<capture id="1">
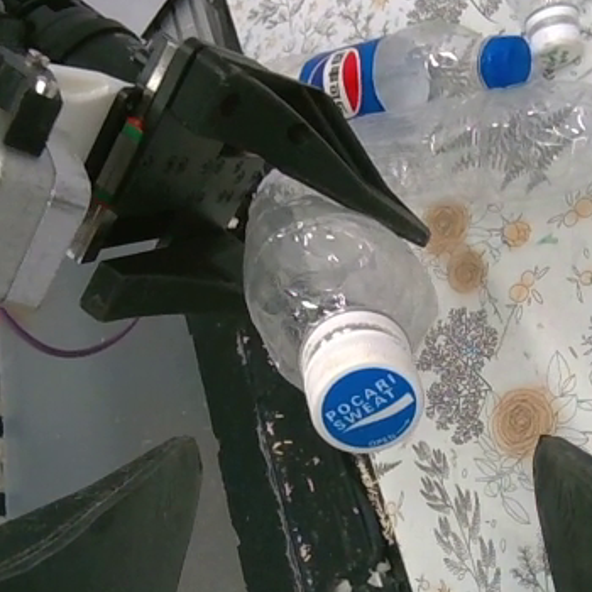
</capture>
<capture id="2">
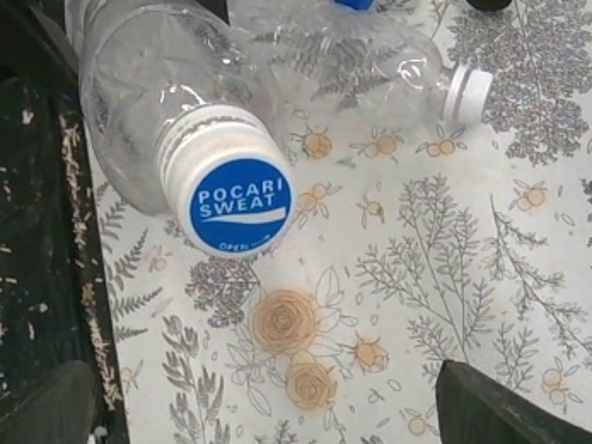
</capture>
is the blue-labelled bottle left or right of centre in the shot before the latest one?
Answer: Right
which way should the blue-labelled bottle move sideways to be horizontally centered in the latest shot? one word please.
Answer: Right
